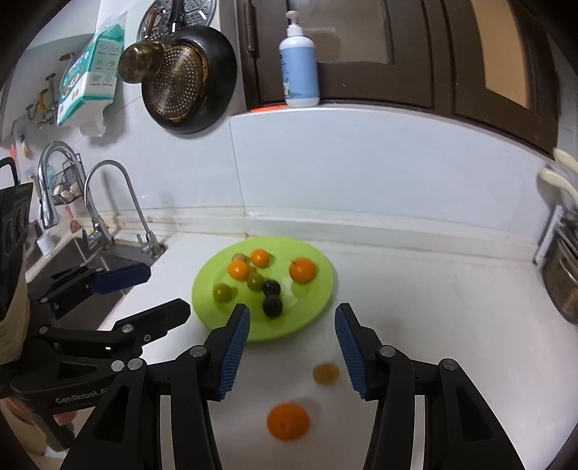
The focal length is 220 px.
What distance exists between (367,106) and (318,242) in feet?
0.89

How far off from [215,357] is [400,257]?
1.235 feet

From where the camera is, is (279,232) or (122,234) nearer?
(279,232)

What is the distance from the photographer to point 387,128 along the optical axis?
0.29m

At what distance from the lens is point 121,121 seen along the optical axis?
1.202 feet

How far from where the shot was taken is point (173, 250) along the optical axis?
0.45 m

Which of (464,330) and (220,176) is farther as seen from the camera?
(220,176)

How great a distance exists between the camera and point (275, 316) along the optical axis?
284 mm

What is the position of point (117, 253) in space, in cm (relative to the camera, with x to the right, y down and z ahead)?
(-49.8, 1.5, 49.4)

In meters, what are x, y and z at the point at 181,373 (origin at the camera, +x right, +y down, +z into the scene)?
(-0.037, 0.043, 0.060)

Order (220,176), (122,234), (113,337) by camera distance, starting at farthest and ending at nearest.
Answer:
(122,234) > (220,176) > (113,337)

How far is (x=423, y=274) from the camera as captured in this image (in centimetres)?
33.2

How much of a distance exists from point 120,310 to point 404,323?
1.545 feet

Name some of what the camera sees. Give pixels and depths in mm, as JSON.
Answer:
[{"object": "lime green plate", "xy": [318, 289], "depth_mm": 310}, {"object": "small yellowish fruit", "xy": [325, 373], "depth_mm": 204}, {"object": "sink", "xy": [112, 260], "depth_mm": 472}]

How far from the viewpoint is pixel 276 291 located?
1.010ft

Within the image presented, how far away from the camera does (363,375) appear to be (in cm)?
6.7

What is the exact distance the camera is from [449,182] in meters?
0.31
